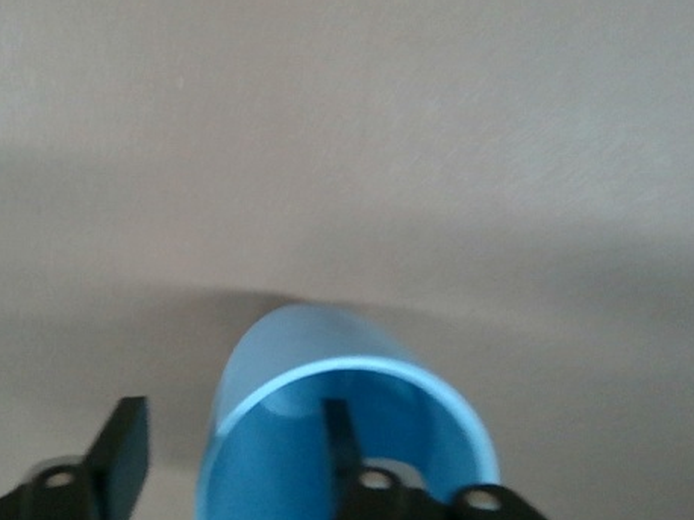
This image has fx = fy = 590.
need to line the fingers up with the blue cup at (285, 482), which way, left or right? Going by the photo, right.
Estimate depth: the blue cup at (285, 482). 205 millimeters or so.
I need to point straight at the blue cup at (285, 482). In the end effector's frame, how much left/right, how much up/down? Move the gripper 16 millimeters to the right and 29 millimeters down.
